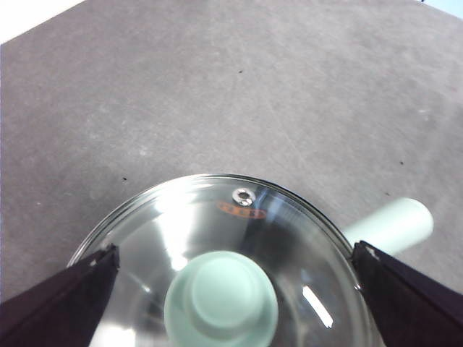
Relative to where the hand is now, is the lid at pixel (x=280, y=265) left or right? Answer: right
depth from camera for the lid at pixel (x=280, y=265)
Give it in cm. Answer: 19.9 centimetres
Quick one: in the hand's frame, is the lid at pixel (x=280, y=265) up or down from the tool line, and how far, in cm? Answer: 5.1 centimetres down
